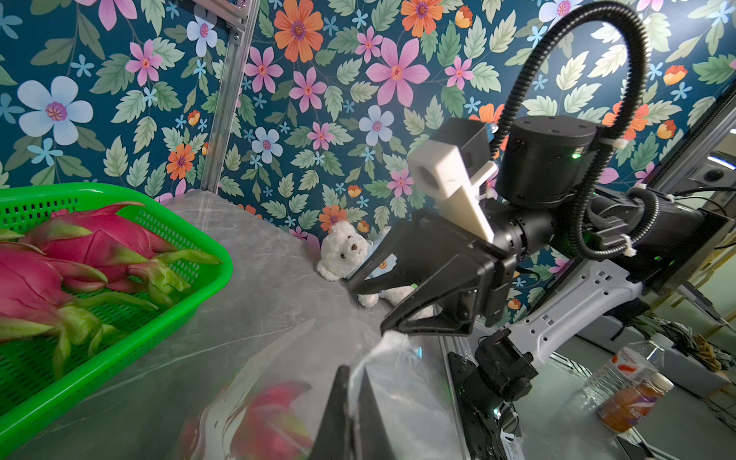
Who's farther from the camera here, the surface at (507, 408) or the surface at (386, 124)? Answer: the surface at (386, 124)
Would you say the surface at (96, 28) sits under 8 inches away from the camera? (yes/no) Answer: no
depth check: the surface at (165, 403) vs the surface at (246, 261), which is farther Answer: the surface at (246, 261)
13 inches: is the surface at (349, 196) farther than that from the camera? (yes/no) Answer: yes
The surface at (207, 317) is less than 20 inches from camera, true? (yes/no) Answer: yes
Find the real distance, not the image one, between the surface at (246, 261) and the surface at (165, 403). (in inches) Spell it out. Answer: eleven inches
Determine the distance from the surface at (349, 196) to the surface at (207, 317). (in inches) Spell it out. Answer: eighteen inches
